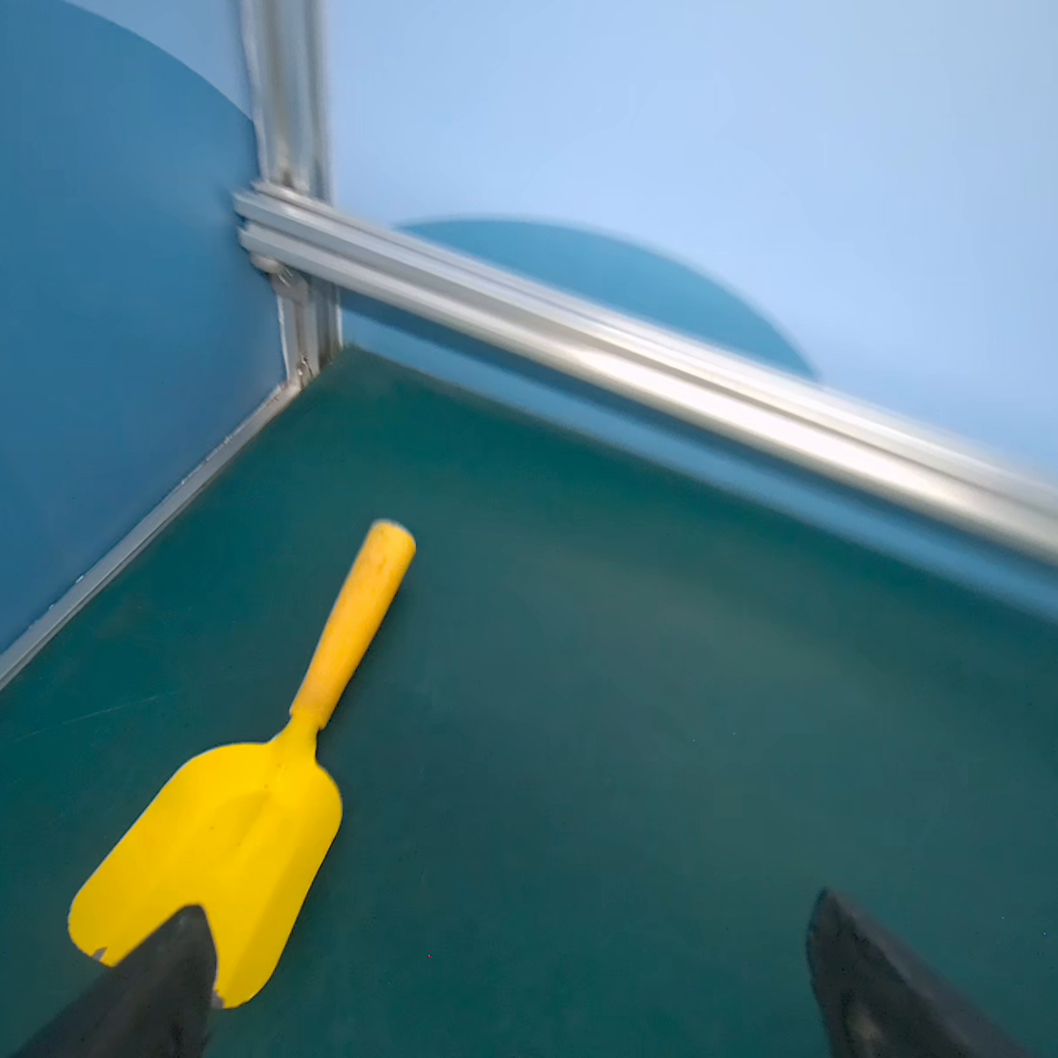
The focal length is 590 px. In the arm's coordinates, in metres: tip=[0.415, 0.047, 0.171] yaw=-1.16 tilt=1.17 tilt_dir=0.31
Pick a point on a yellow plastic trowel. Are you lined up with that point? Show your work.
Yellow plastic trowel: at (257, 805)
Where the gripper would land if it went straight down: (396, 1015)
Offset right in the image ≈ -0.061 m
Offset up in the image ≈ 0.060 m
Image right, in the arm's axes = (cos(yaw), sin(yaw)) = (cos(-1.16), sin(-1.16)) = (0.399, -0.917)
Image up, in the arm's axes = (-sin(yaw), cos(yaw)) = (0.917, 0.399)
Move = offset right × image right + offset up × image up = -0.061 × (0.399, -0.917) + 0.060 × (0.917, 0.399) = (0.031, 0.080) m
Goal = tip + move = (0.415, 0.047) + (0.031, 0.080) = (0.446, 0.127) m
Length of the move = √(0.031² + 0.080²) = 0.086 m
Lined up (within 0.02 m)? 0.086 ≥ 0.02, so no
